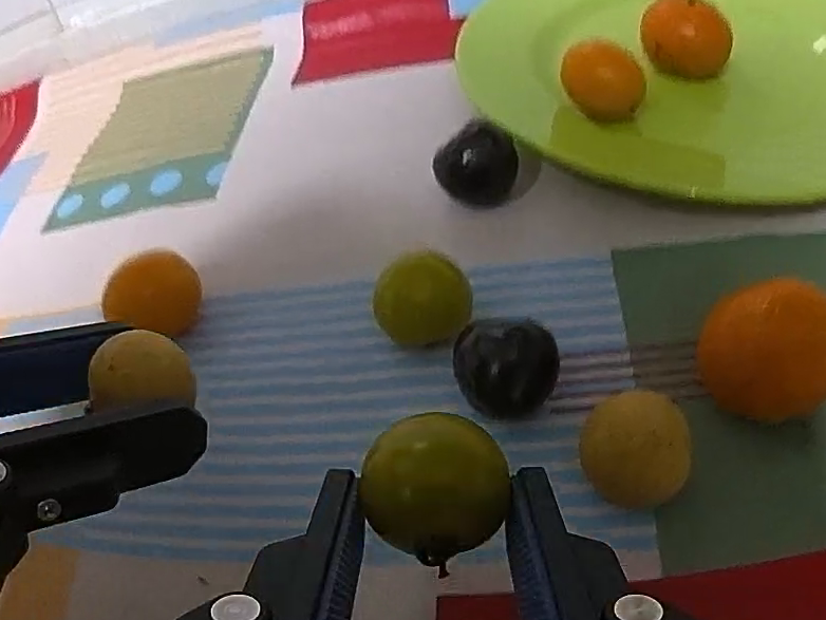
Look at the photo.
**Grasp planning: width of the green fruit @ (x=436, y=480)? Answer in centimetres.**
Around 2.6 centimetres

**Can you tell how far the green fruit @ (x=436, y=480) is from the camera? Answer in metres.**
Around 0.102 metres

